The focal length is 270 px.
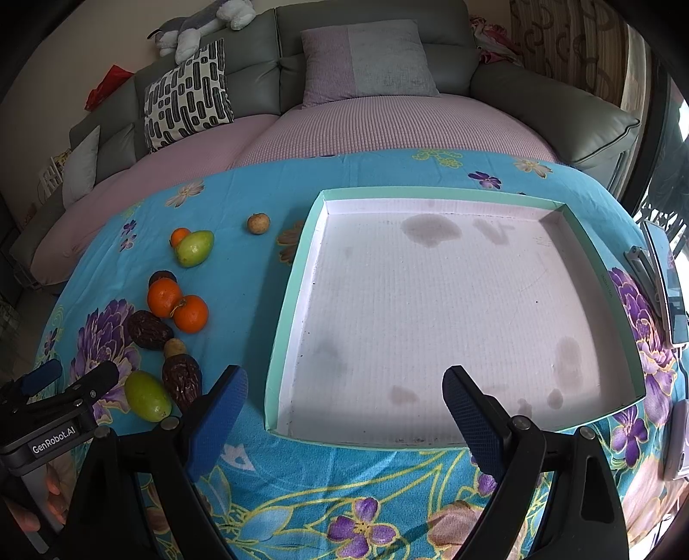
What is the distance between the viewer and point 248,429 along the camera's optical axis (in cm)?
15.9

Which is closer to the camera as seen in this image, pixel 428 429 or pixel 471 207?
pixel 428 429

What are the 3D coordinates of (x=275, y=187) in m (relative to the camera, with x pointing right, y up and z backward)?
(-0.094, 0.153, -0.340)

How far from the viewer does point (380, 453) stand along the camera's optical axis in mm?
141

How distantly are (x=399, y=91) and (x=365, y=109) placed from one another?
7.04 inches

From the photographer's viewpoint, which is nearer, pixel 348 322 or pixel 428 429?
pixel 428 429

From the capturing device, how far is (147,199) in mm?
414

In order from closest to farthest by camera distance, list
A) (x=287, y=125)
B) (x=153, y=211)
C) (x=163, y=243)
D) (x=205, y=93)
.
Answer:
(x=163, y=243)
(x=153, y=211)
(x=287, y=125)
(x=205, y=93)

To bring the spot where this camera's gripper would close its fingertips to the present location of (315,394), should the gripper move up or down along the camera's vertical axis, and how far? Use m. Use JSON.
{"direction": "down", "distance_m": 0.030}

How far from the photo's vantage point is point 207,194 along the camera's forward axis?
366mm

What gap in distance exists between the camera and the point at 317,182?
331 mm

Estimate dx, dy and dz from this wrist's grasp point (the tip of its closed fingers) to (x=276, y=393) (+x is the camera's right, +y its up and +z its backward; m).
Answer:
(-0.042, -0.023, -0.023)

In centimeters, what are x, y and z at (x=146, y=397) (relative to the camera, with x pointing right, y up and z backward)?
(-15.4, -7.9, -15.2)

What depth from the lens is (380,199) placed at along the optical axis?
10.01 inches

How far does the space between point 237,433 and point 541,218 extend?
36.6cm

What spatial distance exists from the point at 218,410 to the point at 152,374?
6.96 inches

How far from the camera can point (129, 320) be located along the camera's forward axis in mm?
197

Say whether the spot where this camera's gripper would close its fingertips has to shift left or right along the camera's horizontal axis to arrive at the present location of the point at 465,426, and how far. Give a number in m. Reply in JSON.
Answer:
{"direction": "right", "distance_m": 0.045}

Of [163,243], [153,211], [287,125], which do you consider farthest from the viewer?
[287,125]

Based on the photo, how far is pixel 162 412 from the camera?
0.158 m

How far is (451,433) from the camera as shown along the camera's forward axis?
14.2 cm

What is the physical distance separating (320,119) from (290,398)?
58.0cm

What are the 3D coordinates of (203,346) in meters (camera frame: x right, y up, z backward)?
(-0.121, -0.044, -0.204)

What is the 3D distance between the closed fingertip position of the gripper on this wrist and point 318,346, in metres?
0.063

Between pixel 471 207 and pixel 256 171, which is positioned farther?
pixel 256 171

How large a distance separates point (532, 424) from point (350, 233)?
0.226m

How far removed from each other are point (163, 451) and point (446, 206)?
0.288 metres
